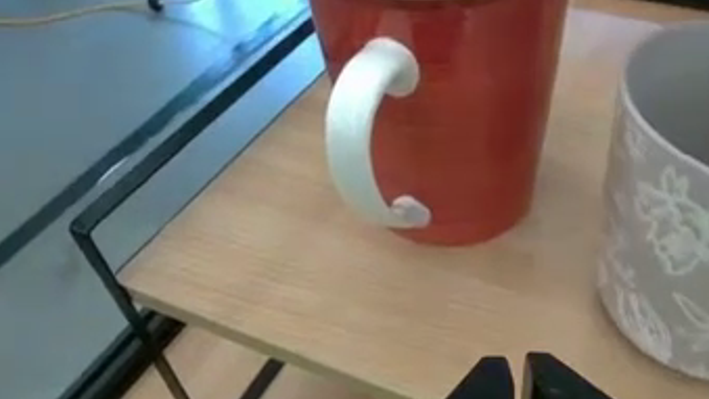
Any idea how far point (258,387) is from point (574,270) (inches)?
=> Looks like 9.1 in.
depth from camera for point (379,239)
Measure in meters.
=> Somewhere near 0.306 m.
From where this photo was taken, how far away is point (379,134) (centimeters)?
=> Maybe 25.5 cm.
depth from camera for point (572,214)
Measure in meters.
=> Somewhere near 0.302 m.
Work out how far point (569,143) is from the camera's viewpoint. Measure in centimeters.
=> The depth is 34.0 cm.
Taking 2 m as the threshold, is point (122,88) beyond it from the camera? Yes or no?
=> yes
